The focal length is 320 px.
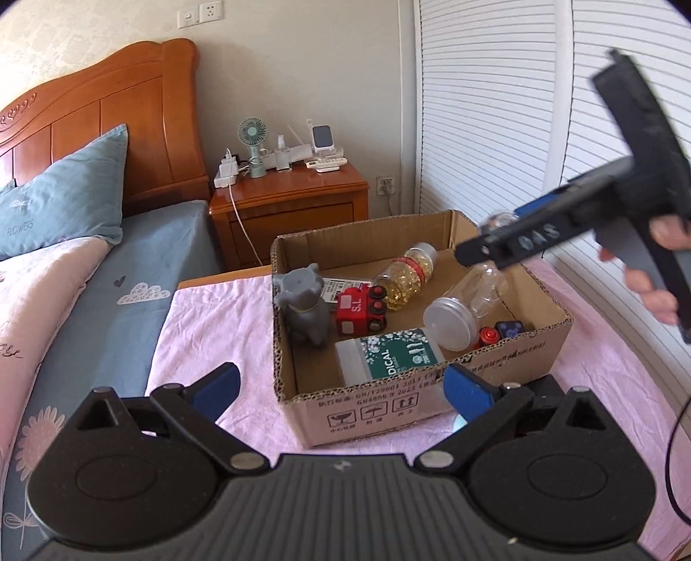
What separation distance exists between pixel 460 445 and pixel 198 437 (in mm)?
62

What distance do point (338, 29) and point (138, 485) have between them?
134.9 centimetres

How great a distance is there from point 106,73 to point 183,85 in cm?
34.5

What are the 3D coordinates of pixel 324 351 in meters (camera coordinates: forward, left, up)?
(0.312, 0.016, -0.060)

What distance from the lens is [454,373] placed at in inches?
4.95

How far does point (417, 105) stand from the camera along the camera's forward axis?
112.1 centimetres

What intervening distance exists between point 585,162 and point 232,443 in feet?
2.25

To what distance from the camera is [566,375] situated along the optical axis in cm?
26.8

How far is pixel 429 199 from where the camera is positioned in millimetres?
1261

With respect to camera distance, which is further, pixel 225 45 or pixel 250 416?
pixel 225 45

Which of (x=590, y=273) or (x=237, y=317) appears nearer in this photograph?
(x=237, y=317)

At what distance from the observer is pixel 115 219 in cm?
75.5

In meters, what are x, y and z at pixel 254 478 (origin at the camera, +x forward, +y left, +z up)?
(0.053, 0.017, -0.037)

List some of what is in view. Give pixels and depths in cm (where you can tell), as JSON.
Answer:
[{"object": "red toy train", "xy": [361, 309], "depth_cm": 30.8}, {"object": "clear empty jar", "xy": [467, 311]}, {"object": "capsule bottle", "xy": [406, 276], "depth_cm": 33.3}, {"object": "white medical bottle", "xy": [389, 356], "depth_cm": 24.7}, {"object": "cardboard box", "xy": [432, 401], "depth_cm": 23.3}]

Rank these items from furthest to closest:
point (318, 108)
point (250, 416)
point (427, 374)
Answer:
point (318, 108) > point (250, 416) > point (427, 374)

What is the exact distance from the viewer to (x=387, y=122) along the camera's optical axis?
119.0 cm

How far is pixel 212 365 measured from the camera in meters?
0.32

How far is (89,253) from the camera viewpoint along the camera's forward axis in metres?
0.63
